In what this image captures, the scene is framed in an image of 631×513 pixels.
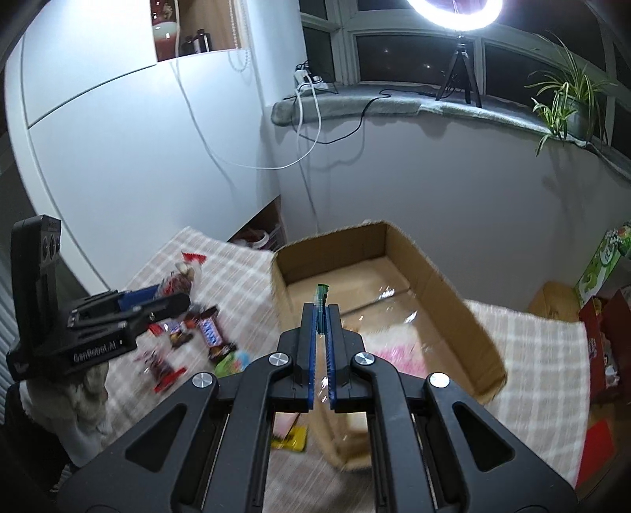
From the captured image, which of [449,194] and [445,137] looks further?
[449,194]

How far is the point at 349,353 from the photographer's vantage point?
8.3 cm

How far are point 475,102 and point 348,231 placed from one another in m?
0.508

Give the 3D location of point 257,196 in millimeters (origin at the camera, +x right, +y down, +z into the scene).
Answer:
(-188, -168, 743)

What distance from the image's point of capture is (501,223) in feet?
1.678

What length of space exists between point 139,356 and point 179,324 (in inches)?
3.66

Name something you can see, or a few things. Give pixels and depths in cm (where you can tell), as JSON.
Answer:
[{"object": "open cardboard box", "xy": [434, 276], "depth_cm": 24.7}, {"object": "Snickers", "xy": [209, 332], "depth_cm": 27.1}, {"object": "checked tablecloth", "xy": [237, 268], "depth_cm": 37.9}, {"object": "thin green packet", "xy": [321, 293]}, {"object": "green carton", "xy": [603, 261]}]

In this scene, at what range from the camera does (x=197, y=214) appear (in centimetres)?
55.3

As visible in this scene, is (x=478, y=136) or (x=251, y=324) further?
(x=478, y=136)

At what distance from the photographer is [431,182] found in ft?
1.838

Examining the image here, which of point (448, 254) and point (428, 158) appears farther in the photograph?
point (448, 254)

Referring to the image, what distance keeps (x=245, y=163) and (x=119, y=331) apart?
24.79 inches

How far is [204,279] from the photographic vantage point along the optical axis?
14.51 inches

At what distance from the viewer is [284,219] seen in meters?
0.912

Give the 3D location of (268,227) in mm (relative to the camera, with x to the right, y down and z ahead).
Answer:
(-185, -84, 915)

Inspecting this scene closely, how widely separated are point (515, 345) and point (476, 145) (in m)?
0.448

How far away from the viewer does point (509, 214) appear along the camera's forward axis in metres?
0.486

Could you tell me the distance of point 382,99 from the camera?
48.7cm
